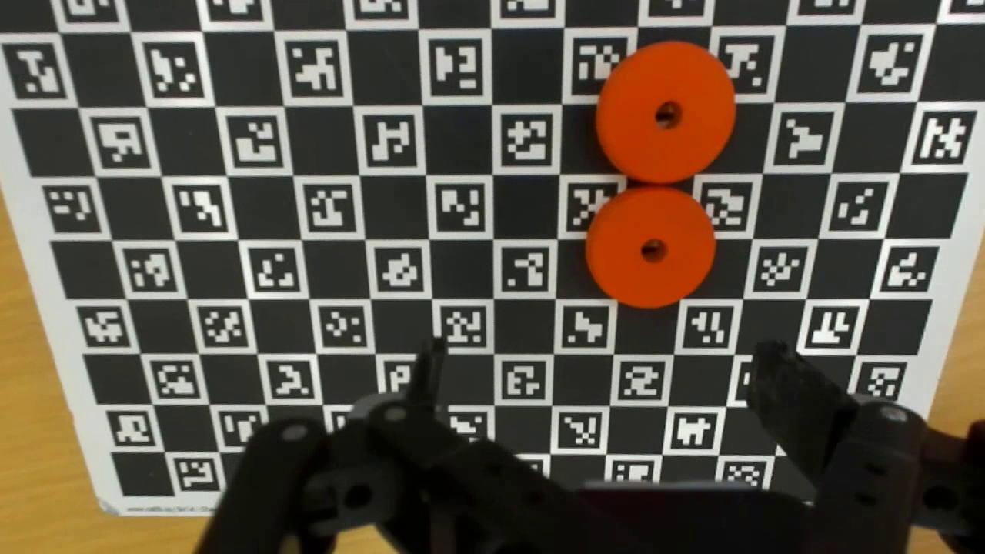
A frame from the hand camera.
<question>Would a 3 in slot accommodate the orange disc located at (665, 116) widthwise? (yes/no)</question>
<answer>yes</answer>
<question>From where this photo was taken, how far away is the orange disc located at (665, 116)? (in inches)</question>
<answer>Depth: 6.3 in.</answer>
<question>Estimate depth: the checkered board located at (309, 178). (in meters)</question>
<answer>The camera is 0.170 m from the checkered board located at (309, 178).</answer>
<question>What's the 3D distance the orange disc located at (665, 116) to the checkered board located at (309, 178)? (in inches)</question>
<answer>Close to 4.2 in.</answer>
